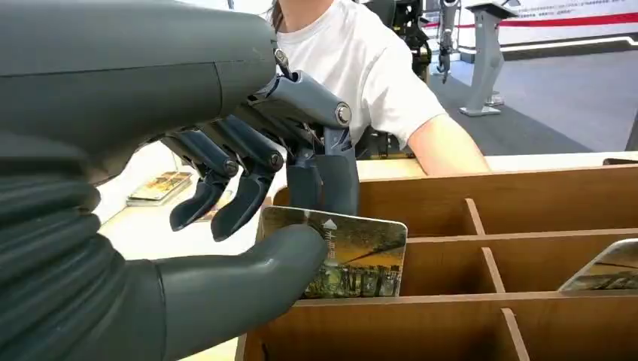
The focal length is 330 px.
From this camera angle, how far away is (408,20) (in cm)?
180.1

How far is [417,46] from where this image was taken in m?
1.85

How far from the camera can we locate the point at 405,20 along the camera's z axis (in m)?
1.80

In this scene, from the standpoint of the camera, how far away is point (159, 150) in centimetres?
53.1

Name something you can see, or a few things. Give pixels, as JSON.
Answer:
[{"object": "card", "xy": [354, 255]}]

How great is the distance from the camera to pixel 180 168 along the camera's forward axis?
1.855 feet

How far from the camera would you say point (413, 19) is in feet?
5.92
